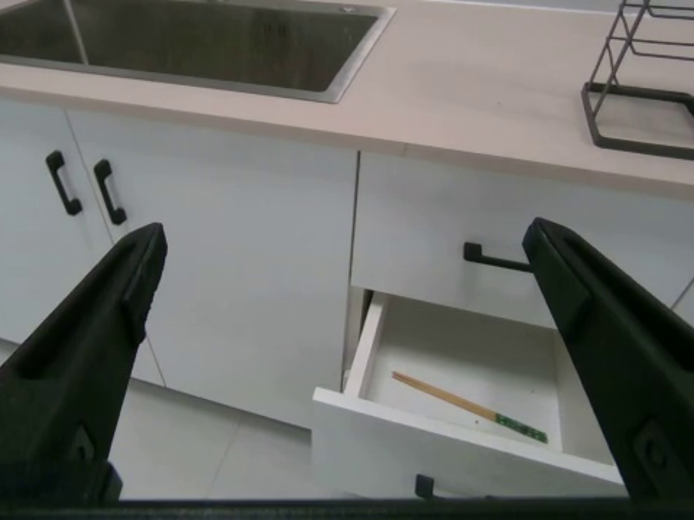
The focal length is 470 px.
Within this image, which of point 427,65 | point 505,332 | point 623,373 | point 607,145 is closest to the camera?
point 623,373

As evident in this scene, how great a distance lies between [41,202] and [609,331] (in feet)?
2.66

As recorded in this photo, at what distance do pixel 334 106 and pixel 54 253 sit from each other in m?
0.56

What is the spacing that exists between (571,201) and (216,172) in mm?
412

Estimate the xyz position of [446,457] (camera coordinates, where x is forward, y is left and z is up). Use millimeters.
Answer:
(536, -112, -224)

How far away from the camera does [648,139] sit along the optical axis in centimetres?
51.5

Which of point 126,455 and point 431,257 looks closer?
point 431,257

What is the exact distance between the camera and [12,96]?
0.57 meters

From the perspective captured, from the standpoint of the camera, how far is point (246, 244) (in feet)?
2.16

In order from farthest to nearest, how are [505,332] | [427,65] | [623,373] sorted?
[505,332]
[427,65]
[623,373]

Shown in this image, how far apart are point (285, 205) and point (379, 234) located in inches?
4.91

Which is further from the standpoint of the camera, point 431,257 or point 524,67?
point 524,67

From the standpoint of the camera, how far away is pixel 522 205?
52.7 centimetres

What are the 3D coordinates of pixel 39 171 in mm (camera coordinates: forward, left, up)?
(662, 451, 131)

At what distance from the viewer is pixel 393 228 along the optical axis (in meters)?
0.58

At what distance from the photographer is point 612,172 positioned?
1.528 feet

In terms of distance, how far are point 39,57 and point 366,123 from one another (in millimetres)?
737

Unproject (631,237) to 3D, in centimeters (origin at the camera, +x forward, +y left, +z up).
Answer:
(52.3, -30.3, 2.3)

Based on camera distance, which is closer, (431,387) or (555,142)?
(555,142)

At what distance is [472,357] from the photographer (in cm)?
80.1

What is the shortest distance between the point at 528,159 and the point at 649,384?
1.396ft

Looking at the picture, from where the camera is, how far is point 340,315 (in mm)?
705

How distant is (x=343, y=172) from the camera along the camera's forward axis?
54.8 cm
